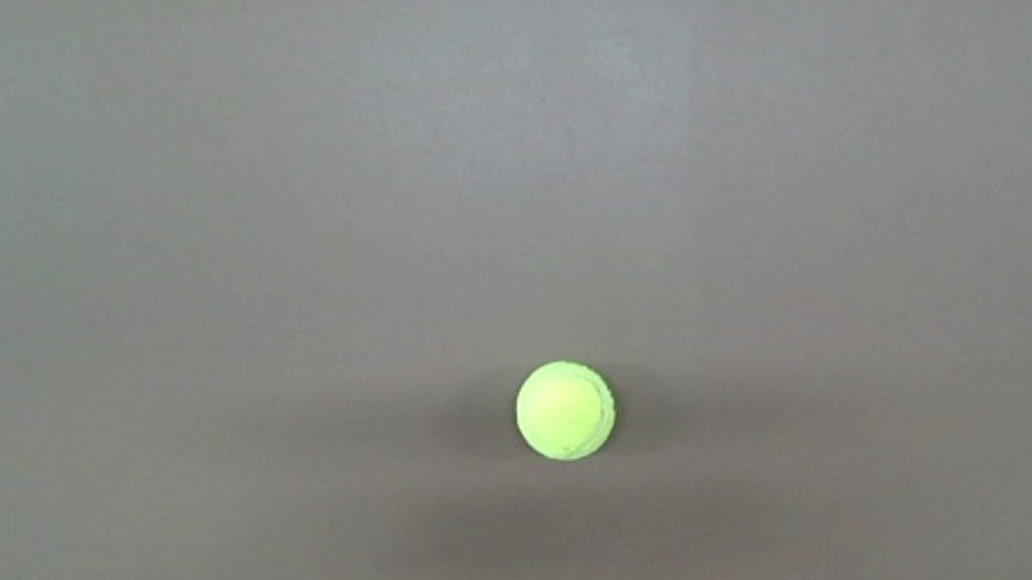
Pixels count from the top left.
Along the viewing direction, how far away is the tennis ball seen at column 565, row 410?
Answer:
56.9 centimeters
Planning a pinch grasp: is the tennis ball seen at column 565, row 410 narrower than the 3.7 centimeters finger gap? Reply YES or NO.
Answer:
NO
